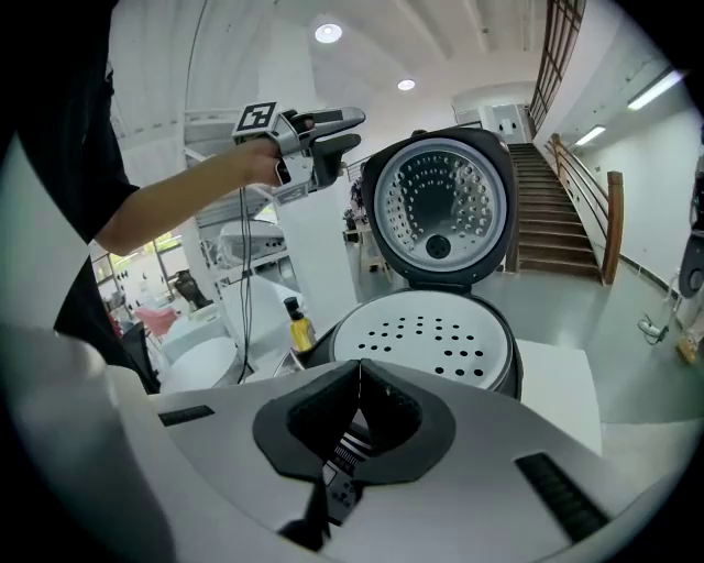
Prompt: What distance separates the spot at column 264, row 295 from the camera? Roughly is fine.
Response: The depth is 149 centimetres.

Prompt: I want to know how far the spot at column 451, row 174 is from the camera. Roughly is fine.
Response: Roughly 22 centimetres from the viewpoint.

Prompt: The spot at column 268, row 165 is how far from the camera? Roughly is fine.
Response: Roughly 19 centimetres from the viewpoint.

